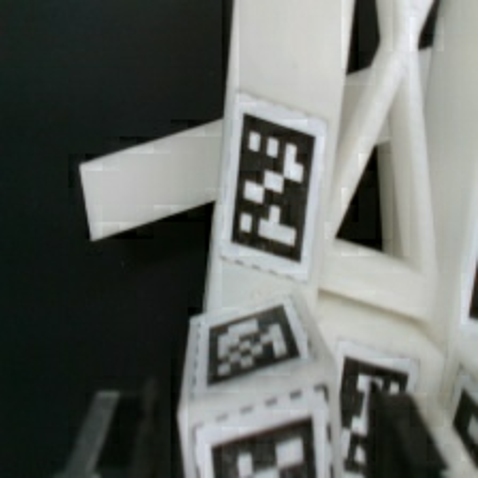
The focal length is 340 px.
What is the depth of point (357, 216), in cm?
19.4
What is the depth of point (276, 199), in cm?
9.0
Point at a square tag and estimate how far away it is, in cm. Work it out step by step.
Location: (272, 197)
Endpoints: (226, 182), (318, 192)
Size in the image = sqrt((318 - 226)^2 + (192 - 182)^2) = 93 px
True size: about 2.4 cm
Depth = focal length * true size / size in the image = 340 * 2.4 / 93 = 8.8 cm
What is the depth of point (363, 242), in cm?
19.6
